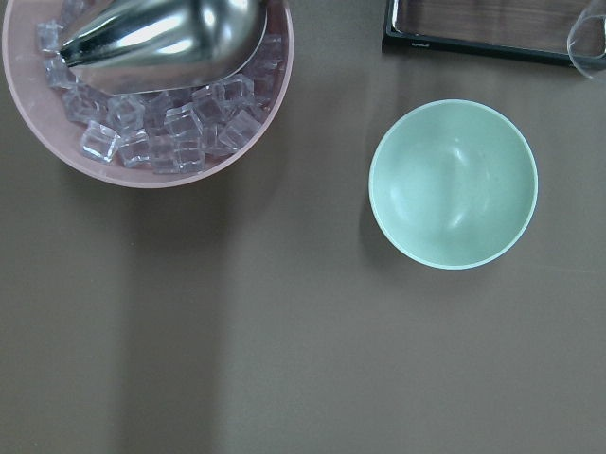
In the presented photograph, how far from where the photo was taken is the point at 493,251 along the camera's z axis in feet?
1.169

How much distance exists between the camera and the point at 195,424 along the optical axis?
0.399 meters

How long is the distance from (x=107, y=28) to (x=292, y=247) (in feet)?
0.729

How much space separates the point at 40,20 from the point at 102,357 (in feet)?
0.922

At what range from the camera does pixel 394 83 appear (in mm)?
404

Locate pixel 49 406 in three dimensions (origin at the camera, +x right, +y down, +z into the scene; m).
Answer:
(-0.230, 0.164, 0.395)

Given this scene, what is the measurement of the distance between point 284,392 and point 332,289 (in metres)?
0.104

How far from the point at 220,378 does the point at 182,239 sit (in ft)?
0.432

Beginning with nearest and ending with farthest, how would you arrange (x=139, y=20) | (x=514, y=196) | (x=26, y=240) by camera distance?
(x=139, y=20), (x=514, y=196), (x=26, y=240)

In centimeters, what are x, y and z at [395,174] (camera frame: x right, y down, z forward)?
(8.1, -4.6, 39.0)

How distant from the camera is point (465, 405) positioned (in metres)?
0.407

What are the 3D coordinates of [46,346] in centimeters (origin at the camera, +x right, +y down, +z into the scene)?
(-23.2, 10.9, 39.4)

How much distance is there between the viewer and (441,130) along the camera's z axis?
0.379 m

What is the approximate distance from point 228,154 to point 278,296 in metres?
0.140

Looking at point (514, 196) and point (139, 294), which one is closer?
point (514, 196)

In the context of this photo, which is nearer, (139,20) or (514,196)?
(139,20)

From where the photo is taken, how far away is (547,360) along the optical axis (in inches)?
16.09

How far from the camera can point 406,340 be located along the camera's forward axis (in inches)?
15.94

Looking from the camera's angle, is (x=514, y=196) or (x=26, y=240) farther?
(x=26, y=240)

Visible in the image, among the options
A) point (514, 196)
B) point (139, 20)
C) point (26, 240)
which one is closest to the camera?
point (139, 20)

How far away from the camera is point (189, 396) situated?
0.399m

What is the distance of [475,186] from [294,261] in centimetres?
17.7

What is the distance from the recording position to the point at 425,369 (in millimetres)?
406
